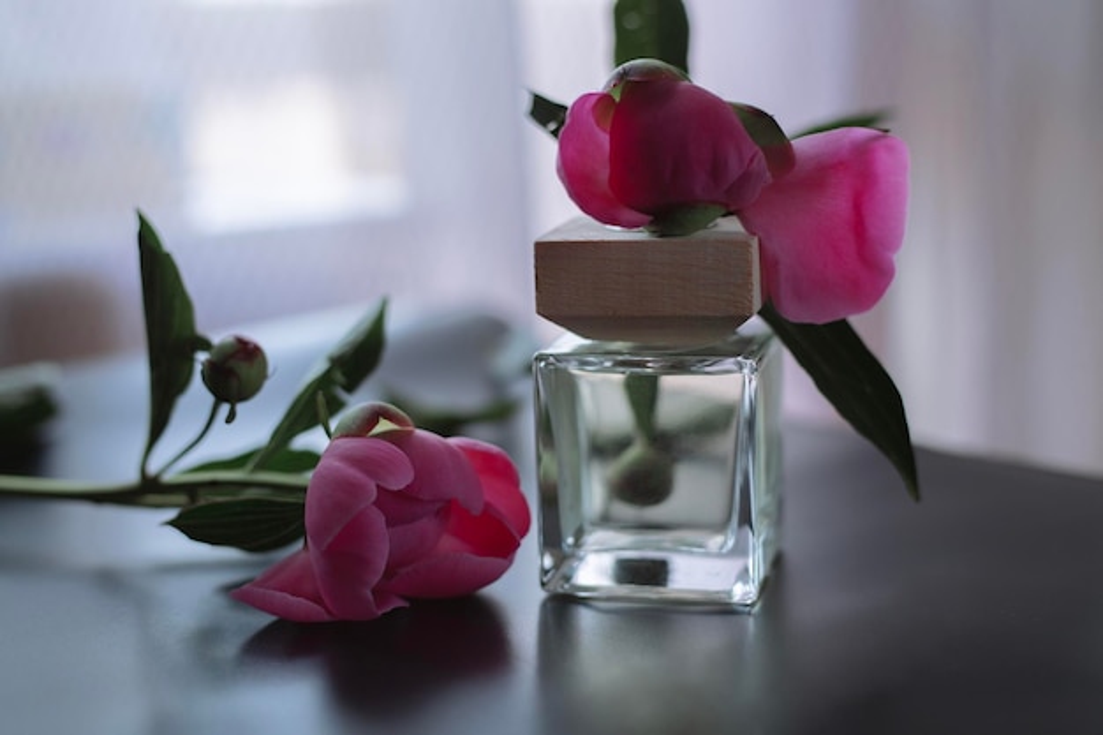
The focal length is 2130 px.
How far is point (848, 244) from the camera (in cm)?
58.5
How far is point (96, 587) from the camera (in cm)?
66.0
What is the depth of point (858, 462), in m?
0.764
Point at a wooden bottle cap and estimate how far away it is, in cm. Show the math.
Position in the image: (647, 282)
Opposite edges: (536, 279), (758, 284)
Span in the image = sqrt((758 - 536)^2 + (284 - 279)^2) = 222 px
Physical span ≈ 6.0 cm
Depth = focal length * physical span / span in the image = 2130 * 6.0 / 222 = 57.6 cm
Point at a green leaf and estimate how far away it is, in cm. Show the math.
Position in the image: (164, 330)
Opposite edges: (140, 212), (143, 469)
Span in the image = sqrt((143 - 140)^2 + (469 - 212)^2) = 257 px
Physical span ≈ 8.0 cm
Depth = focal length * physical span / span in the image = 2130 * 8.0 / 257 = 66.3 cm
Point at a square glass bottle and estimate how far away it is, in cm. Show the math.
Position in the image: (658, 418)
Opposite edges: (647, 235), (665, 601)
Span in the image = sqrt((665 - 647)^2 + (601 - 235)^2) = 366 px
Physical span ≈ 10.6 cm
Depth = focal length * physical span / span in the image = 2130 * 10.6 / 366 = 61.7 cm
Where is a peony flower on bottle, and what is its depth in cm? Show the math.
Position in the image: (740, 177)
Opposite edges: (568, 117), (899, 247)
Span in the image = sqrt((899 - 568)^2 + (247 - 117)^2) = 356 px
Physical span ≈ 9.7 cm
Depth = focal length * physical span / span in the image = 2130 * 9.7 / 356 = 58.0 cm
